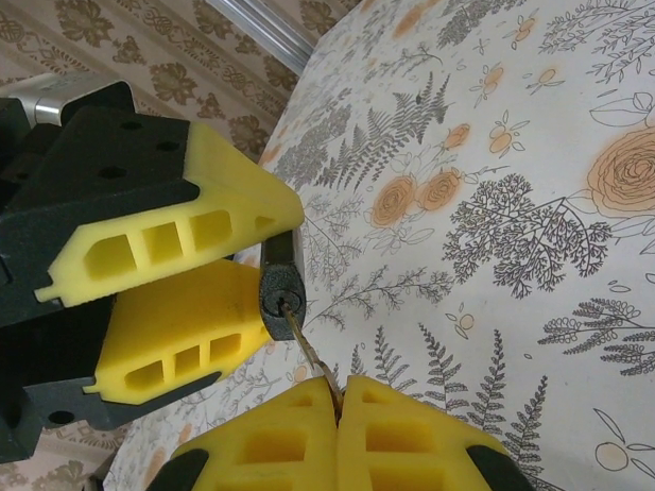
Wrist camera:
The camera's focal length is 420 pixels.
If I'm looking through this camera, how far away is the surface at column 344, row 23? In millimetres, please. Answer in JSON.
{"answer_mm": 612}
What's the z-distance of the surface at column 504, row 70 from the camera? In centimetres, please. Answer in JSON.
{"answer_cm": 25.1}
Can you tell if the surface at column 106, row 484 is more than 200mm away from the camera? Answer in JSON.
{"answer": true}
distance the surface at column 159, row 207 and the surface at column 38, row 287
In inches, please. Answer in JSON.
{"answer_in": 1.1}
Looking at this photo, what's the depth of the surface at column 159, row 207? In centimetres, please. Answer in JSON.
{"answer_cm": 9.2}
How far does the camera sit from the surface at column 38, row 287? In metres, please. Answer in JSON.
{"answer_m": 0.085}
